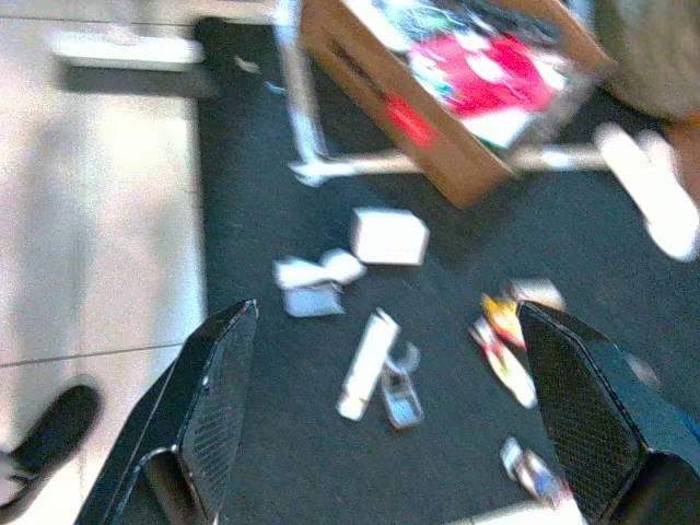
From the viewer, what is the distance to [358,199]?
2.608ft

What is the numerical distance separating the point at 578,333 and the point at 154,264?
0.72 m

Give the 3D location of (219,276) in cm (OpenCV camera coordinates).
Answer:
(-21.0, 2.7, 72.6)

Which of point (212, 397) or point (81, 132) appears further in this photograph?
point (81, 132)

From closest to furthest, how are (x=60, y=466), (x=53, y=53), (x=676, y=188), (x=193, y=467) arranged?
(x=193, y=467) < (x=60, y=466) < (x=53, y=53) < (x=676, y=188)

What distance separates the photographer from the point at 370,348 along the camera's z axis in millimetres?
722

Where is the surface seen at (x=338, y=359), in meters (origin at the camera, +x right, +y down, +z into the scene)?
(-0.016, 0.165, 0.735)

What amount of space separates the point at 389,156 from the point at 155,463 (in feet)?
2.61

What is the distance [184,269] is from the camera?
2.366 ft

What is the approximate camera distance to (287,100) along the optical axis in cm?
80.4

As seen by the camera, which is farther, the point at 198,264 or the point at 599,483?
the point at 198,264

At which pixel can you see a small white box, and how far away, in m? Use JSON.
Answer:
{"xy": [387, 235], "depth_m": 0.732}

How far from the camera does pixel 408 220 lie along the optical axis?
0.75 meters

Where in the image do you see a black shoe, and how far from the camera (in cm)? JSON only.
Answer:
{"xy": [50, 432], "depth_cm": 63.3}

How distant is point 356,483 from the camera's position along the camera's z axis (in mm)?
706

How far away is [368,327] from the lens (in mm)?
752

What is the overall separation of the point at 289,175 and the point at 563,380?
724 millimetres

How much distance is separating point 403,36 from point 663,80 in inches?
20.03

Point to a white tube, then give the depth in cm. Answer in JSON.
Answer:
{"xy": [368, 360], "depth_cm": 71.6}

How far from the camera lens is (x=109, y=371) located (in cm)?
67.1
